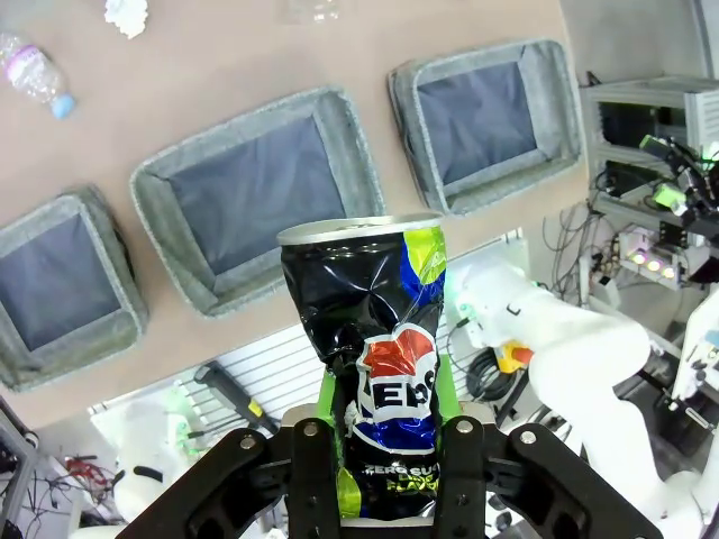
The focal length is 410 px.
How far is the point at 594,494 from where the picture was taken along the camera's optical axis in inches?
3.03

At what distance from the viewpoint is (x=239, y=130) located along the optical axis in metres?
0.495

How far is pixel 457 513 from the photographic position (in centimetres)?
7.9

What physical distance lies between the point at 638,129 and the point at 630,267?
0.871 meters

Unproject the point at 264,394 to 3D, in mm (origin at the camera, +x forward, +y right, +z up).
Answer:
(836, -215, -255)

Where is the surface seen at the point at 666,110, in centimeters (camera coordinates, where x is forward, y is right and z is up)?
(162.4, 161.9, 88.8)

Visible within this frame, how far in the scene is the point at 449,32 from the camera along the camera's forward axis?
0.539 m

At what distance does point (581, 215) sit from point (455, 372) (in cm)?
151.9

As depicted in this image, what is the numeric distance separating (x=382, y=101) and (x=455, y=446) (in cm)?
54.0

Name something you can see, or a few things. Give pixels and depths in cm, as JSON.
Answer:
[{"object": "crushed dark can", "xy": [376, 326], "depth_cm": 12.3}]

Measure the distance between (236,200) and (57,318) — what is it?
34.1 cm

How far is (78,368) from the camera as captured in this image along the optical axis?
46.7 centimetres

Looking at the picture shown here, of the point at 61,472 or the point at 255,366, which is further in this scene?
the point at 61,472

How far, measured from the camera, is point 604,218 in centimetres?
207.4

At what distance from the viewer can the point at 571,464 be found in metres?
0.088

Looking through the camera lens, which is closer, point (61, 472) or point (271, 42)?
point (271, 42)

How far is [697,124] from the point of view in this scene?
108.1cm

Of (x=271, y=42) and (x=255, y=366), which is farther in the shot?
(x=255, y=366)
